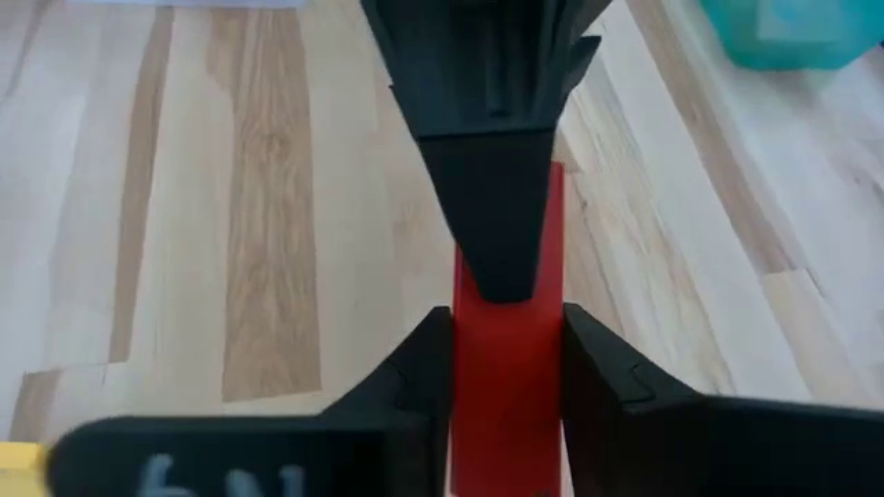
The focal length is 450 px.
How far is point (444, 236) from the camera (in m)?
0.265
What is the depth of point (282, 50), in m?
0.314
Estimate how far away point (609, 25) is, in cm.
36.4
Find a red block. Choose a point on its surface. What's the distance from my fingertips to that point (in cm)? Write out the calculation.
Where the fingertips would meet: at (490, 328), depth ~ 10.9 cm
Red block: at (507, 336), depth ~ 9.8 cm
Ahead = object depth - fingertip depth = 9.8 - 10.9 = -1.1 cm
Right of the fingertips ~ 0.3 cm
Down from the fingertips ~ 0.0 cm
Total distance = sqrt(ahead**2 + right**2 + down**2) = sqrt((-1.1)**2 + 0.3**2 + 0.0**2) = 1.1 cm
